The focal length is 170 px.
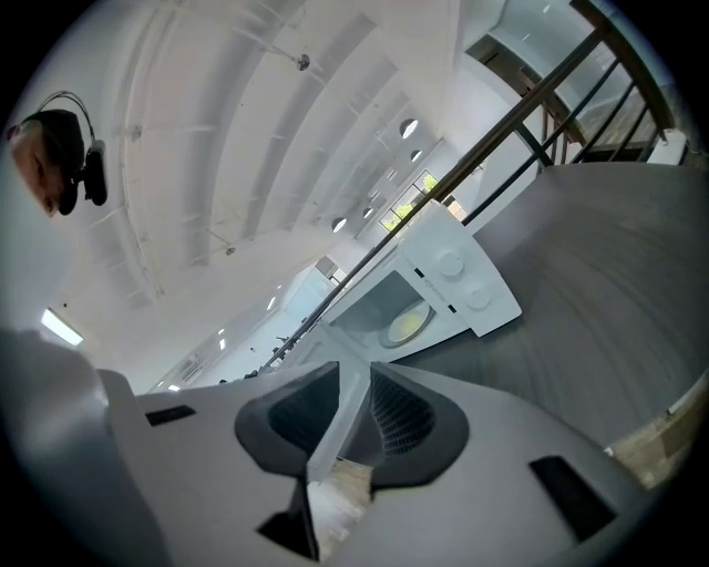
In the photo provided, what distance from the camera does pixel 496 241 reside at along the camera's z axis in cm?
45.8

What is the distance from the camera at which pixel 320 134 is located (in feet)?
9.63

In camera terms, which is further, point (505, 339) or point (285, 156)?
point (285, 156)

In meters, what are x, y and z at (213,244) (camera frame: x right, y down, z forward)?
(-3.024, -0.831, 2.987)

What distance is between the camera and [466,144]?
3.62 meters

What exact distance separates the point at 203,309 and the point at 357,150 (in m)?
5.70

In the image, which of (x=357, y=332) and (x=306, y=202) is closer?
(x=357, y=332)

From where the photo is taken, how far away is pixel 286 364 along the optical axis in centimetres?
37.4

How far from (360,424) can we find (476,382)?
316 millimetres

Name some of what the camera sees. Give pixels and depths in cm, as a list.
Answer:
- plate [409, 325]: 45.4 cm

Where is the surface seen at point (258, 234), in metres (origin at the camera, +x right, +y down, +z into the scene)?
(-2.608, -1.340, 4.222)

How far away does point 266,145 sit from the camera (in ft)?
7.74

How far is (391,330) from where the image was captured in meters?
0.51

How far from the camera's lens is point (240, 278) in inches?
153.26

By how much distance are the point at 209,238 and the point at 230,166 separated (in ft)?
5.09

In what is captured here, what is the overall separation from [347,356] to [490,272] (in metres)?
0.43

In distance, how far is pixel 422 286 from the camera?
12.39 inches

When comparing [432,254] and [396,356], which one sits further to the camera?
[396,356]
